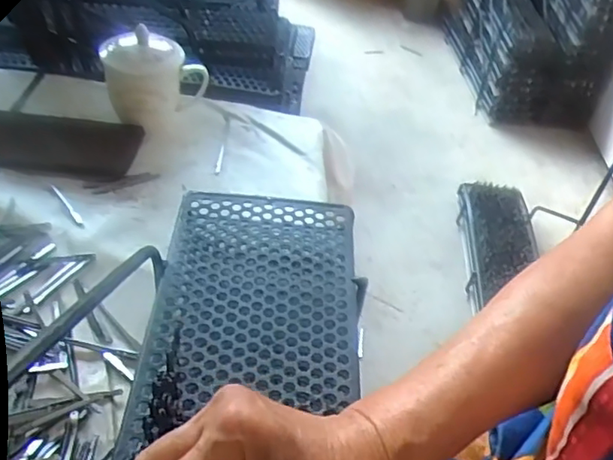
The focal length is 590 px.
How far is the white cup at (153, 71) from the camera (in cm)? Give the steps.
Edge pixels: (101, 43), (172, 120)
True size ≈ 11.7 cm
Size in pixels = √((172 − 101)² + (120 − 43)²) = 105 px
Depth = focal length × true size ÷ size in pixels = 590 × 11.7 ÷ 105 = 65.7 cm
